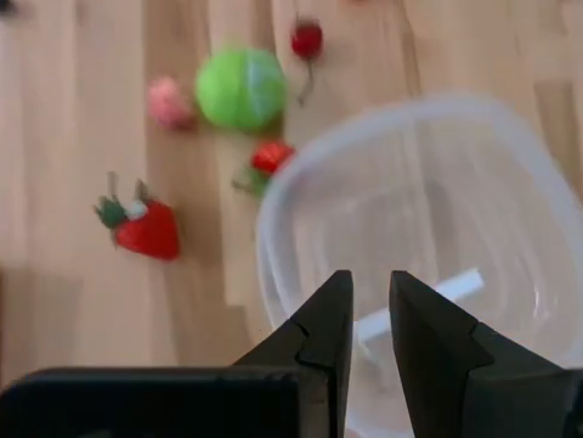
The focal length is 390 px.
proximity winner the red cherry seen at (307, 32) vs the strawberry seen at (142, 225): strawberry
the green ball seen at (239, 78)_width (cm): 5.3
